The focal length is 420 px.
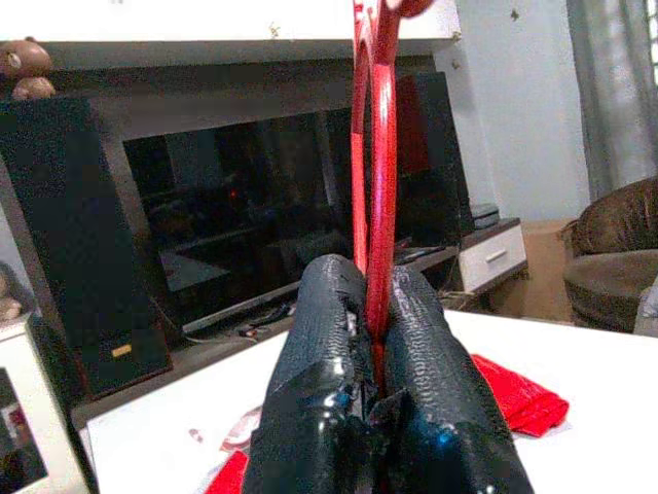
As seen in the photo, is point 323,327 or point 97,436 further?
point 97,436

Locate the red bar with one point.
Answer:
(375, 206)

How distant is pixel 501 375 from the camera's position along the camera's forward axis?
1.871 feet

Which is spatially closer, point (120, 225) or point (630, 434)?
point (630, 434)

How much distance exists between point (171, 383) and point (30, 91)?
0.749 meters

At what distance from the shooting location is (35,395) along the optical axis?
881mm

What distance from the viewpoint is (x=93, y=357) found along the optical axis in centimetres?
92.7

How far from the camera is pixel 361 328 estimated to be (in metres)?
0.070

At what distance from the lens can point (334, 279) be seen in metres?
0.078

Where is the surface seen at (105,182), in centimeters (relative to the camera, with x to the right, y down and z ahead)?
(-51.0, -12.8, 93.6)

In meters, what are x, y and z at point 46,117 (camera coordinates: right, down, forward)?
(-0.609, -0.260, 0.888)

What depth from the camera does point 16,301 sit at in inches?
39.75

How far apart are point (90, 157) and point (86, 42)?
0.303 m

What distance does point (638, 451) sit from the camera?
413 mm

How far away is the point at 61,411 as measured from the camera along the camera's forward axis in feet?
3.008

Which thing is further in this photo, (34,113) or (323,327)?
(34,113)

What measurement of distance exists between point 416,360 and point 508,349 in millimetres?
707

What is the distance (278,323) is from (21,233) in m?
0.674
